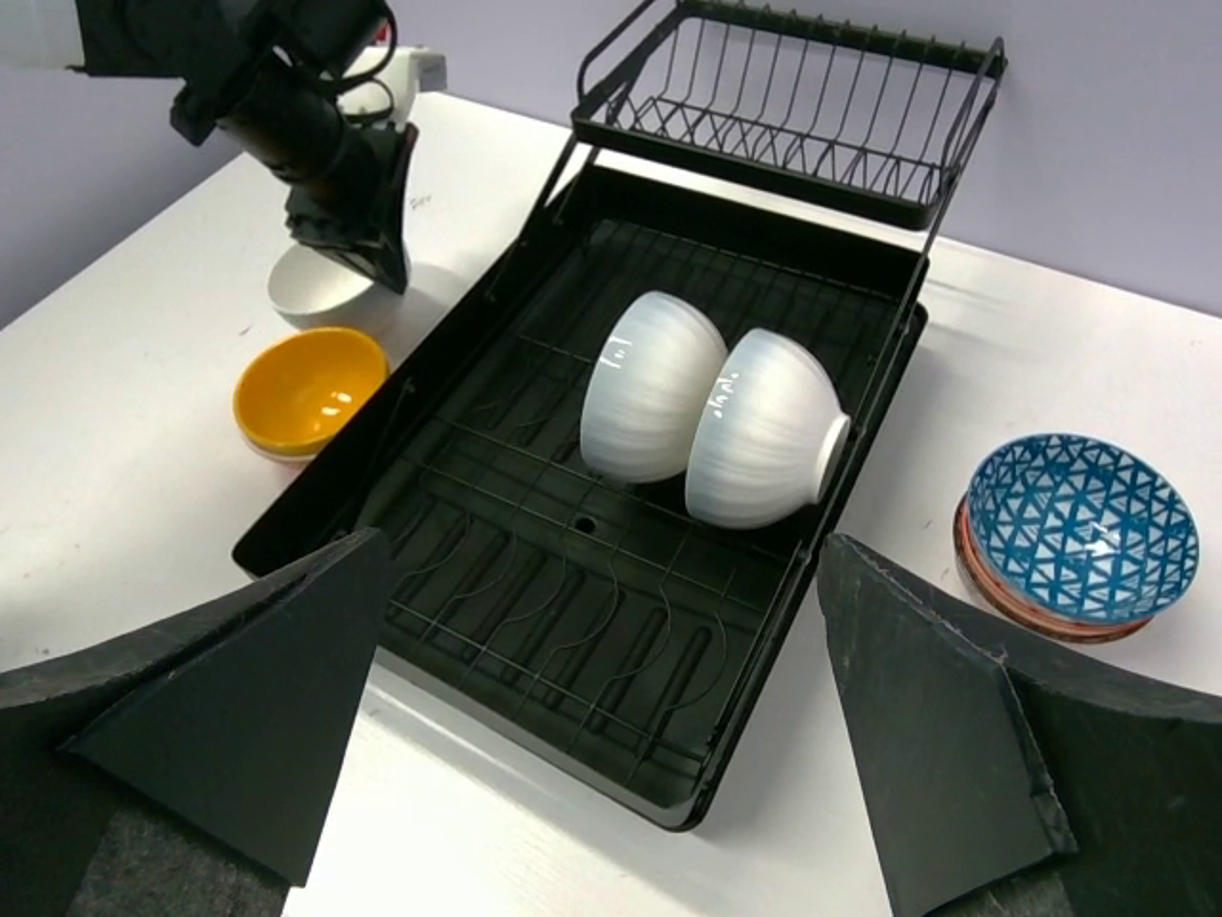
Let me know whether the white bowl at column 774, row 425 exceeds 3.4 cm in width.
yep
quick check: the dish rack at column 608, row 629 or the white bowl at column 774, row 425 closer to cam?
That would be the white bowl.
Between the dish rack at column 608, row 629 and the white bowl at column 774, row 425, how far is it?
Around 166 mm.
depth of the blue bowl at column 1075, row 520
About 460 mm.
